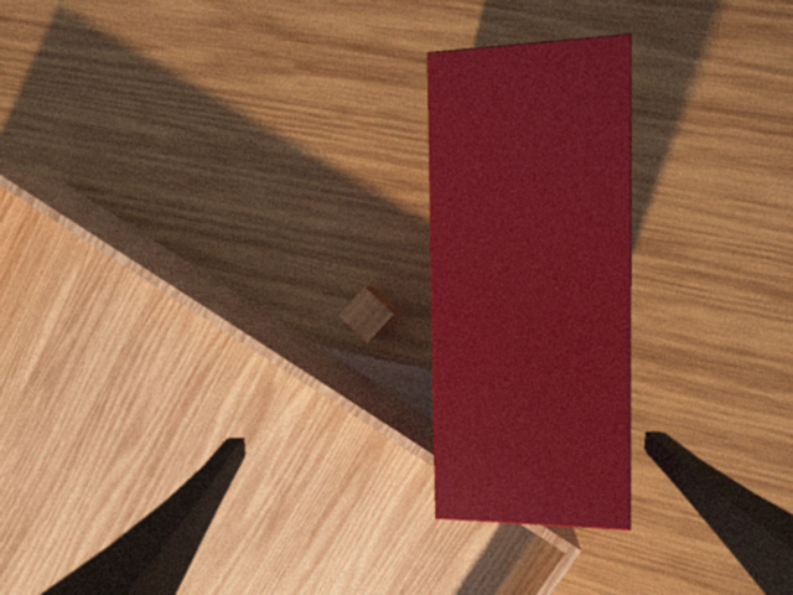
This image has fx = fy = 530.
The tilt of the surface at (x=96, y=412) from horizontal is 0°.
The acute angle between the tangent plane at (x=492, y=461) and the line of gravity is 90°.
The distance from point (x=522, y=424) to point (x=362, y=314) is 10.6 cm.
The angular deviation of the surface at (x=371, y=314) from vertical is 90°.
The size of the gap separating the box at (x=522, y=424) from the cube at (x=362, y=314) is 2.5 cm.
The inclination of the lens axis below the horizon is 80°.
